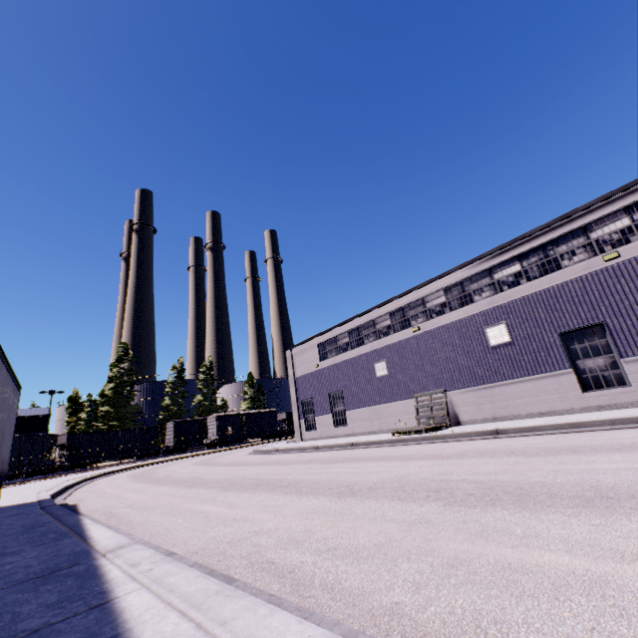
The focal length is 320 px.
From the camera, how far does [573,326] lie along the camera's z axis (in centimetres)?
1301

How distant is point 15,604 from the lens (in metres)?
2.41

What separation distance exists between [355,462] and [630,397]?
33.9 feet

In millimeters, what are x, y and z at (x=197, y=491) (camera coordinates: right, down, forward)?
(-3334, 4761, 8781)

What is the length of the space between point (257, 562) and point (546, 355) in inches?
578

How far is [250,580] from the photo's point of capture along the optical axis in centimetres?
286

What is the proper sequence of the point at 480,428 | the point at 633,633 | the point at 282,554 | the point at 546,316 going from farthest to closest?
1. the point at 546,316
2. the point at 480,428
3. the point at 282,554
4. the point at 633,633

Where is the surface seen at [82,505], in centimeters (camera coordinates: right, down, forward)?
(-702, 554, 945)

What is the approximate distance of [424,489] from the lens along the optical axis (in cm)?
521

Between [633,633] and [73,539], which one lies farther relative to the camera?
[73,539]

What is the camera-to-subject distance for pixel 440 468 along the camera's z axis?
6.95 meters

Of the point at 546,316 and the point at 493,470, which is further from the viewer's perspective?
the point at 546,316

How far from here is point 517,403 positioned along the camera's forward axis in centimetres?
1429

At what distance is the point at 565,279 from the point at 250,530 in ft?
49.6

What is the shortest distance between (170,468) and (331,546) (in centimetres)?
2204

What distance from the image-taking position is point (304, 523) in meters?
4.33

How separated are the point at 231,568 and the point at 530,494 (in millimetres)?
3727

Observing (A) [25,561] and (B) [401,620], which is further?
(A) [25,561]

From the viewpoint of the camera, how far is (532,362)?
45.9ft

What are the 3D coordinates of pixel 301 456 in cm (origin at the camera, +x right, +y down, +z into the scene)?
(-85, 671, 1562)

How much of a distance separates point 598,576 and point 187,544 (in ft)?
14.1

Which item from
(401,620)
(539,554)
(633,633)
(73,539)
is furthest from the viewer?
(73,539)

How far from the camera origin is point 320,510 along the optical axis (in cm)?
488
